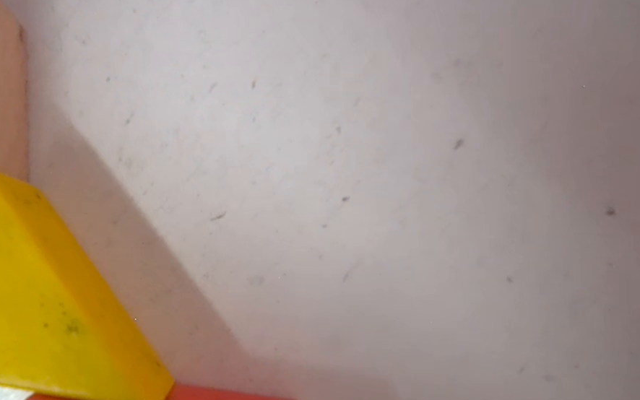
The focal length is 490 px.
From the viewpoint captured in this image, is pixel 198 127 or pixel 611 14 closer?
pixel 198 127

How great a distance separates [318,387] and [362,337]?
0.051ft

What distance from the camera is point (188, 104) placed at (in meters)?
0.120

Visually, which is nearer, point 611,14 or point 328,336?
point 328,336

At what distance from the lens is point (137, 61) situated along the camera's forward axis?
0.119 metres

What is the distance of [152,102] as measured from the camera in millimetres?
118

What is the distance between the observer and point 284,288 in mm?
119

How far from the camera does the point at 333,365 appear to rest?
11.9 centimetres

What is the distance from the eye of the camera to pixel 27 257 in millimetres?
86

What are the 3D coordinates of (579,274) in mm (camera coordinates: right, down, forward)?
(57, 17, 132)

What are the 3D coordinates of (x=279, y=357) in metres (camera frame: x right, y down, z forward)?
(-0.010, 0.036, 0.117)

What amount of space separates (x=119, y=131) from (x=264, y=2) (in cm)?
4.6

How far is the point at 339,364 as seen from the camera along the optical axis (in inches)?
4.71

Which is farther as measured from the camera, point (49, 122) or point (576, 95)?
point (576, 95)

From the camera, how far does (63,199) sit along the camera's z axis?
0.112m

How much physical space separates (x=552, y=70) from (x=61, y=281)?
0.120 metres

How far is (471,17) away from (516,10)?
0.40 inches

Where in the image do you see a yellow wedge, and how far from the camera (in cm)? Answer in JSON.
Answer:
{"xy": [50, 307], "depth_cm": 8.6}
